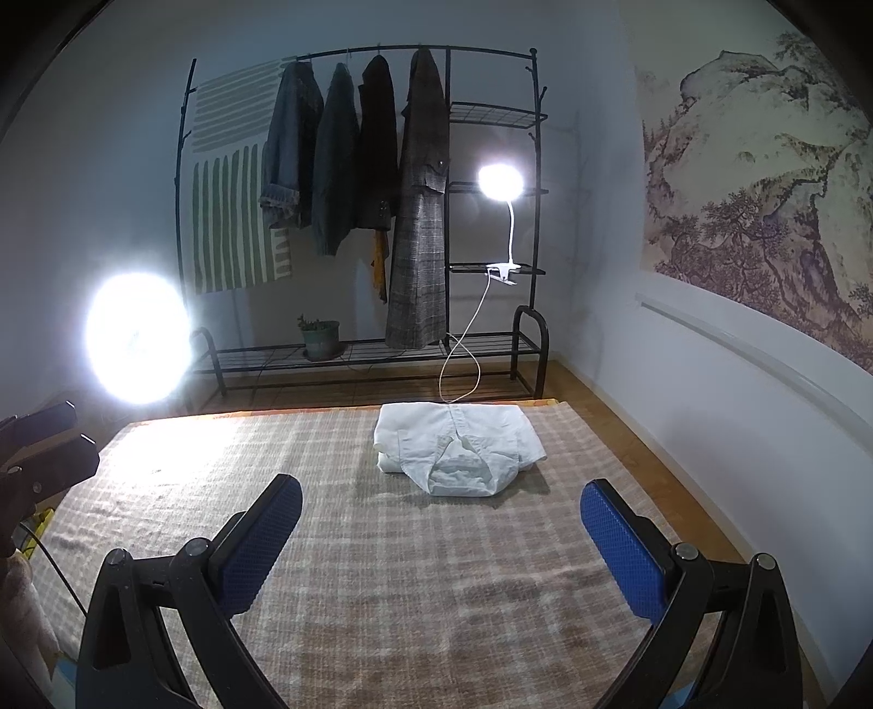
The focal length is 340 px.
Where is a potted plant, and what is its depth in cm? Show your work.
Pixel: (321, 338)
Opposite edges: (303, 341), (339, 334)
Span in pixels = sqrt((339 - 303)^2 + (341 - 334)^2) = 37 px
Actual span: about 14.0 cm
Distance from the camera = focal length * actual span / span in pixels = 340 * 14.0 / 37 = 128.6 cm
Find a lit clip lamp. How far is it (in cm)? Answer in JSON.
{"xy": [501, 183], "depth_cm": 86.1}
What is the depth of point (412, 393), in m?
1.543
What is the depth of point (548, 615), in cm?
30.7
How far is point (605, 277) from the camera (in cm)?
133.6
